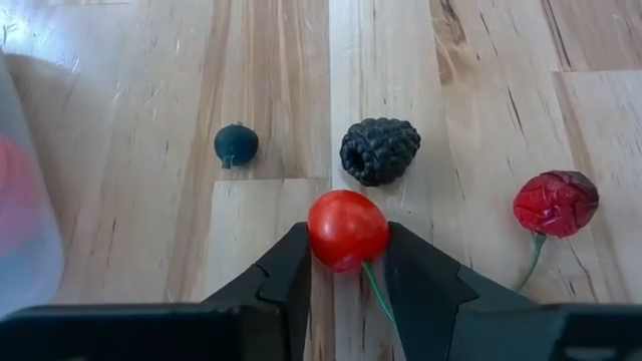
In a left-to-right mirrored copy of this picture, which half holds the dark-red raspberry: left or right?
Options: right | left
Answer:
left
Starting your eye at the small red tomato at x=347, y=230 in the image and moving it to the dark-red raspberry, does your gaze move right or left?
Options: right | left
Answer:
right
